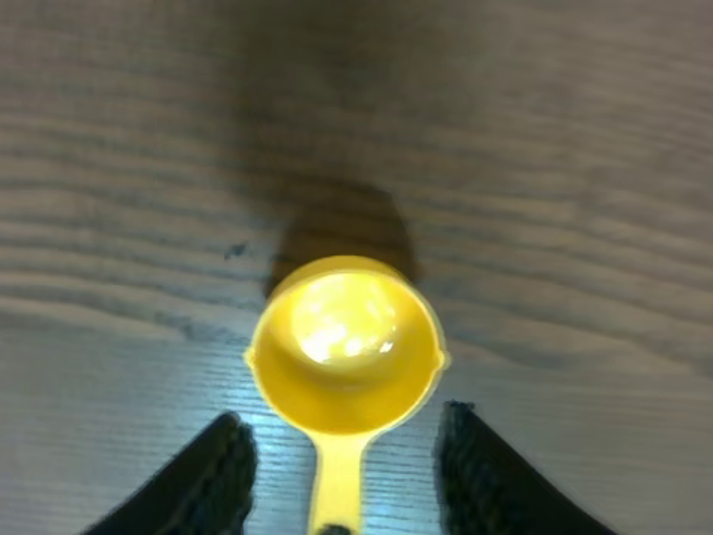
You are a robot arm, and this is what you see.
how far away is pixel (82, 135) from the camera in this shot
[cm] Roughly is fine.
approx. 17 cm
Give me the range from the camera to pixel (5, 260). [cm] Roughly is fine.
approx. 18 cm
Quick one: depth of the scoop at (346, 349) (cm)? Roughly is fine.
approx. 19 cm
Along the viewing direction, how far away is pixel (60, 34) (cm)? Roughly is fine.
approx. 17 cm
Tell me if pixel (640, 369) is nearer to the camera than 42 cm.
yes
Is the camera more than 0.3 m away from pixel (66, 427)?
no
